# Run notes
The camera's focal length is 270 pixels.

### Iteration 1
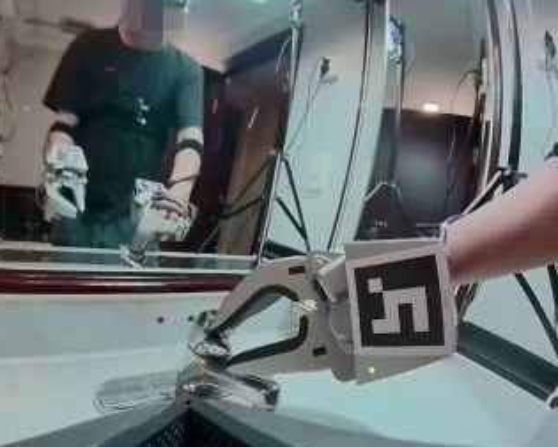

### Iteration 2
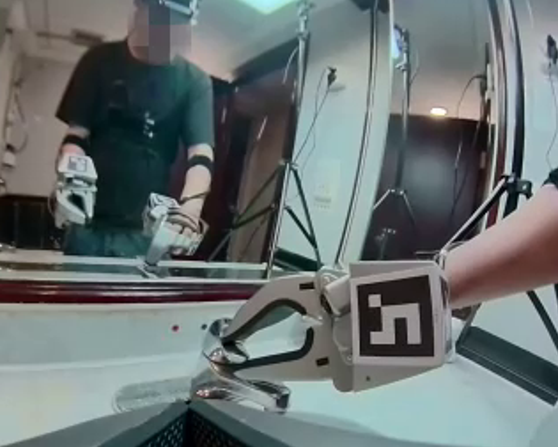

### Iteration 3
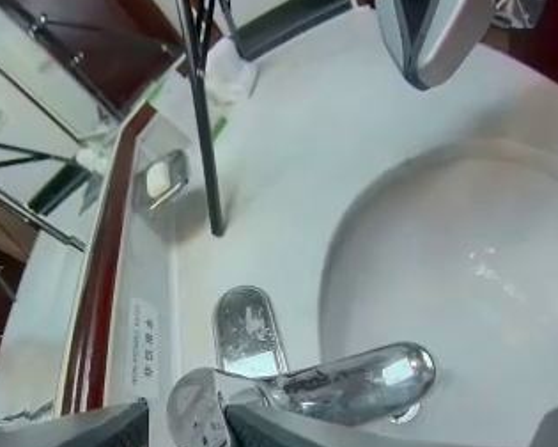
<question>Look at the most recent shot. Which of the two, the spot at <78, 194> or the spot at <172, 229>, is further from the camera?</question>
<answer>The spot at <78, 194></answer>
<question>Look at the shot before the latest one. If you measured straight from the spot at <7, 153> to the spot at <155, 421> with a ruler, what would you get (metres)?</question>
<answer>About 2.158 m</answer>
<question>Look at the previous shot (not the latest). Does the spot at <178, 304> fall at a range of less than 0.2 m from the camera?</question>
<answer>No</answer>
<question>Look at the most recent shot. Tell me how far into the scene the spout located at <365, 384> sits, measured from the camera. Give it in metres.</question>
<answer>About 0.127 m</answer>
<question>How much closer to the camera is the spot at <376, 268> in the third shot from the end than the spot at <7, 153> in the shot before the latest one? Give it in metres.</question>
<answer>1.033 m</answer>
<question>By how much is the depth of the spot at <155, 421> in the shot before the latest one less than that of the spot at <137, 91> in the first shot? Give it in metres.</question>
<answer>0.680 m</answer>
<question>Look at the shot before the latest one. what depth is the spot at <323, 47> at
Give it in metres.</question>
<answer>About 1.234 m</answer>
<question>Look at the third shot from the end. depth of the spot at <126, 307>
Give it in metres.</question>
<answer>About 0.307 m</answer>
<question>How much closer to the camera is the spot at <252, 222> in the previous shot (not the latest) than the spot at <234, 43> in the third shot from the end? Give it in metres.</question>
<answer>0.673 m</answer>
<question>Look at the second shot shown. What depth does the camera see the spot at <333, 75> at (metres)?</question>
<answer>About 1.173 m</answer>
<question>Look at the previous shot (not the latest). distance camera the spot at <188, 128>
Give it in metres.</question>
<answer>About 0.903 m</answer>
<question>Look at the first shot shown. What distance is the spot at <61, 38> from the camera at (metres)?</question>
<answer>About 1.285 m</answer>
